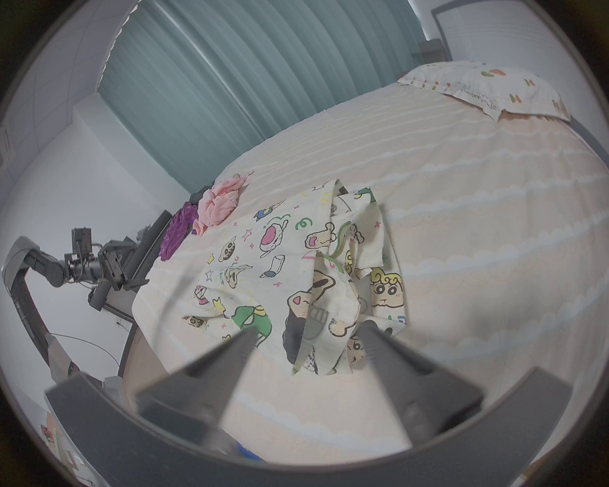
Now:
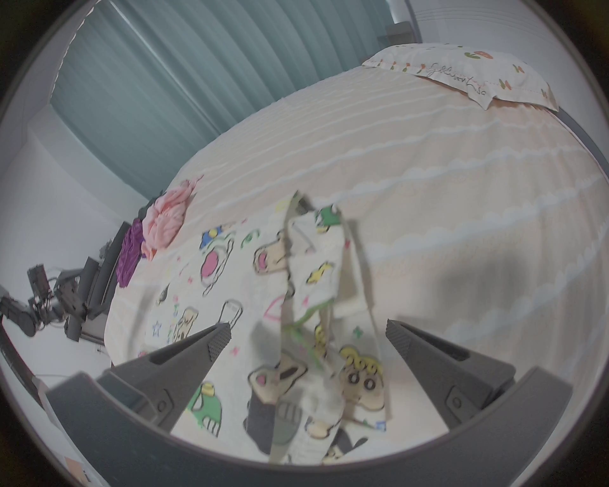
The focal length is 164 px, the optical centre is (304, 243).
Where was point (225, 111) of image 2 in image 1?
[270, 117]
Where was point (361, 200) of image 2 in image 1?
[388, 184]
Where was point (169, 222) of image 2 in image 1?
[226, 203]
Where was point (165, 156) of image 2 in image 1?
[211, 155]
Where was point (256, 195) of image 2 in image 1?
[308, 183]
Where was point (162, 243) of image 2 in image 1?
[217, 219]
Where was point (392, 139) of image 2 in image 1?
[415, 145]
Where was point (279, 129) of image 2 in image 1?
[325, 136]
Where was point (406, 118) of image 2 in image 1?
[428, 130]
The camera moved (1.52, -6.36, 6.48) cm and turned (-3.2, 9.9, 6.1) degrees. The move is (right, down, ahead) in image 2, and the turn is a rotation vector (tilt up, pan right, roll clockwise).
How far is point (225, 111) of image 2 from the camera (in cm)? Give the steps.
In image 1: (270, 117)
Lens distortion: too large to triangulate
Estimated depth ≈ 106.8 cm
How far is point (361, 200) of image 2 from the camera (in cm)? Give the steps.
In image 1: (388, 184)
Lens distortion: too large to triangulate
Estimated depth ≈ 16.2 cm
